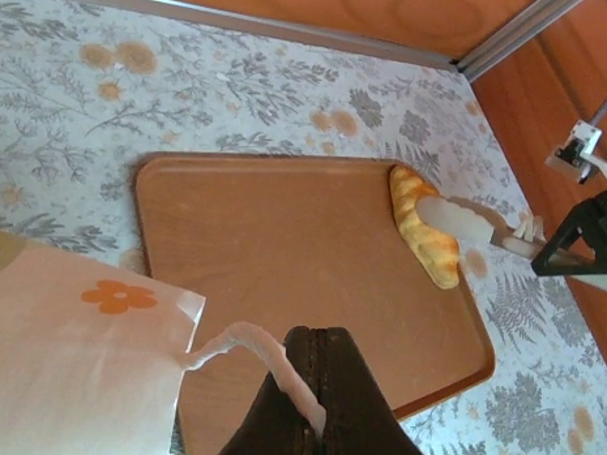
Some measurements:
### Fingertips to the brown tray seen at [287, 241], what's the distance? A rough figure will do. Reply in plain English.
Close to 40 cm.

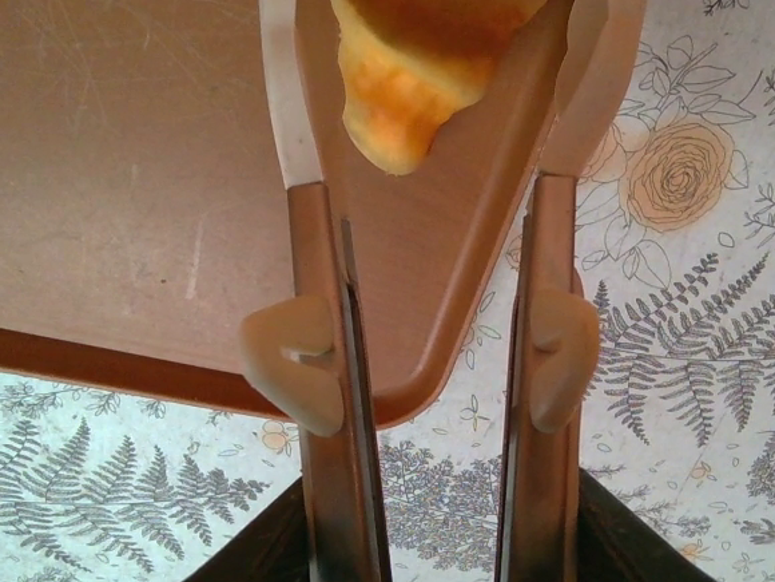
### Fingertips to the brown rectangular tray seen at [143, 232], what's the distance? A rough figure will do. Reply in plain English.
Close to 14 cm.

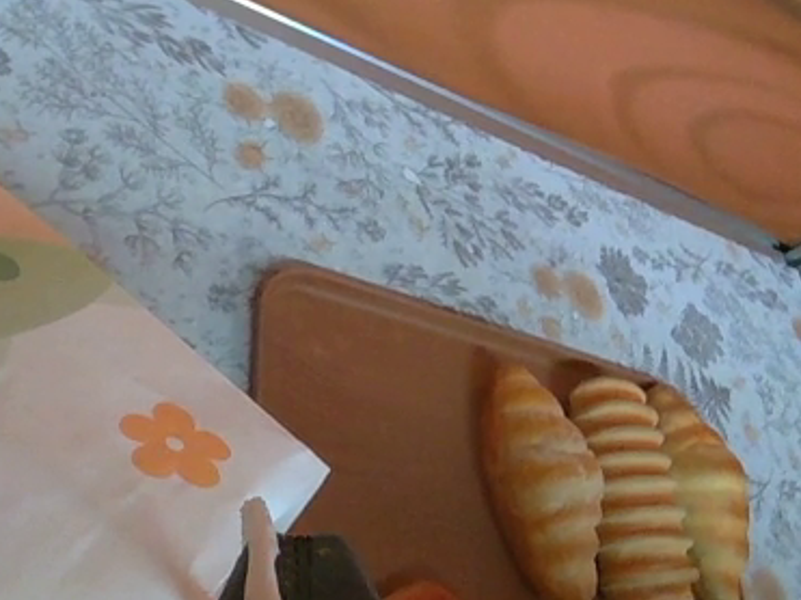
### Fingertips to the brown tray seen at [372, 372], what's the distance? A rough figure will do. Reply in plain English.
Close to 39 cm.

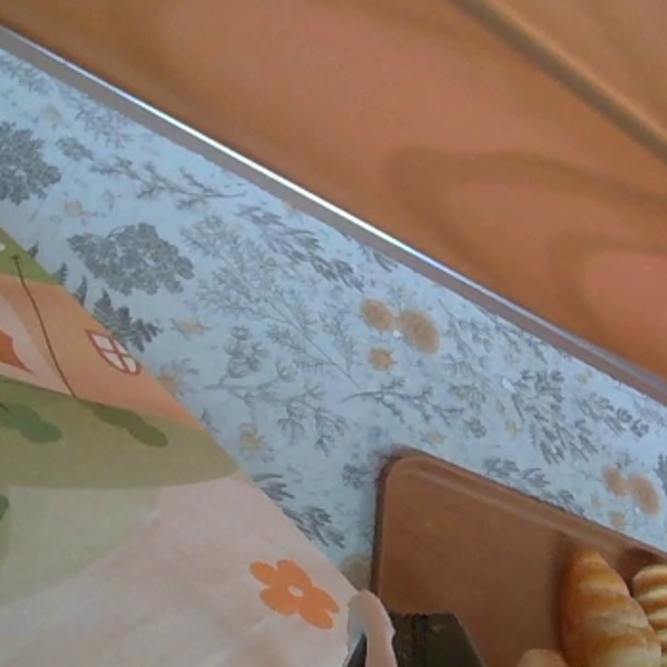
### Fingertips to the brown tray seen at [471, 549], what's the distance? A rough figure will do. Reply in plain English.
Close to 42 cm.

